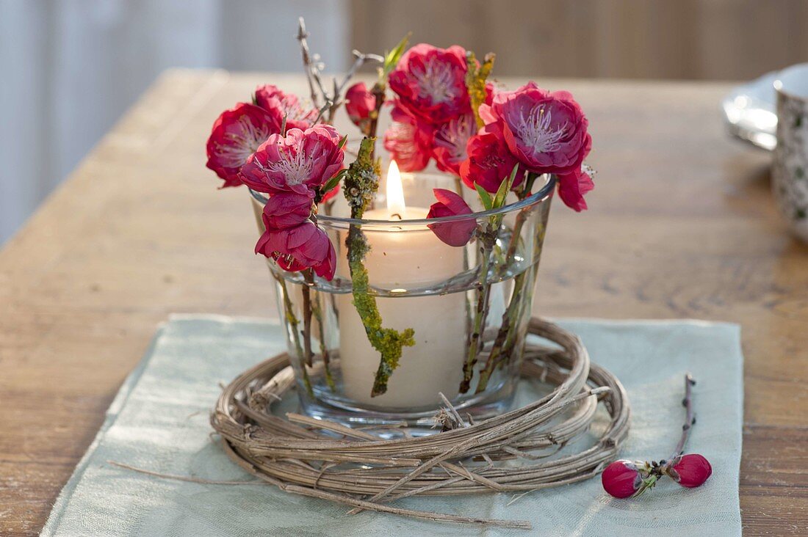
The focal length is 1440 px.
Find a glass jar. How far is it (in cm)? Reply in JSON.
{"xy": [418, 299], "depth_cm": 60.7}
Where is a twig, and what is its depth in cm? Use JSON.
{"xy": [183, 476], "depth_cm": 62.9}
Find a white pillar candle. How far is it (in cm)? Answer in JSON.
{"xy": [405, 312], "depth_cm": 60.9}
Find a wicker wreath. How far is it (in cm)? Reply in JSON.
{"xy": [437, 453], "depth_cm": 59.4}
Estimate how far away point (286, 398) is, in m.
0.690
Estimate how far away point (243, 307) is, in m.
0.804
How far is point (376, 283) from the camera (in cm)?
60.4
